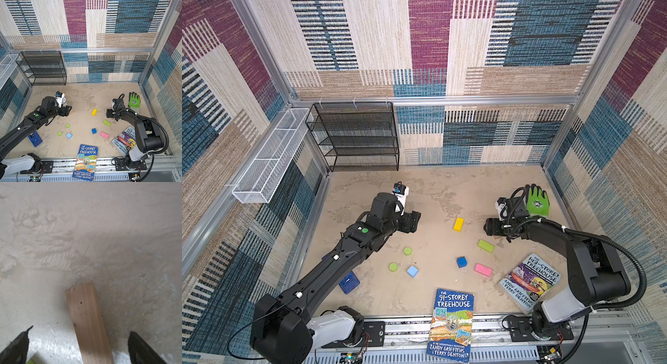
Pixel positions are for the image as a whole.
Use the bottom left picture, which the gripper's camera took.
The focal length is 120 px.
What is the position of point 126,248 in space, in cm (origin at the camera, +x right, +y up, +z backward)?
(3.2, 2.1, -11.8)

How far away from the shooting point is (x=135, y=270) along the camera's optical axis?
11.7cm

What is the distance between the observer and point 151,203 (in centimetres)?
11.5

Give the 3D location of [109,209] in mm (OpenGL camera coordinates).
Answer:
(17, 56, -119)

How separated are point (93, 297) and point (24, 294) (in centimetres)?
7.7

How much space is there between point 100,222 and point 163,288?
0.08m

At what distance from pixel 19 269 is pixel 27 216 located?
0.06 meters

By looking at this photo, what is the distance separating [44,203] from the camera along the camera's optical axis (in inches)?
4.98

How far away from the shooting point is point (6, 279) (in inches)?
5.18

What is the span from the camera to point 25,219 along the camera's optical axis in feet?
0.42

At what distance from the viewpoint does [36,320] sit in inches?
5.05

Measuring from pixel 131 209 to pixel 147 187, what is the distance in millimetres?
22

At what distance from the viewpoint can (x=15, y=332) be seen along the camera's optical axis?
0.430ft

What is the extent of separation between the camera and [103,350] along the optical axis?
0.10 m

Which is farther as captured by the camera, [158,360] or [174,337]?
[174,337]

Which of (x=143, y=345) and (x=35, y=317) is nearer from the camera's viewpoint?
(x=143, y=345)

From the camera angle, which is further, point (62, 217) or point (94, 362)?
point (62, 217)
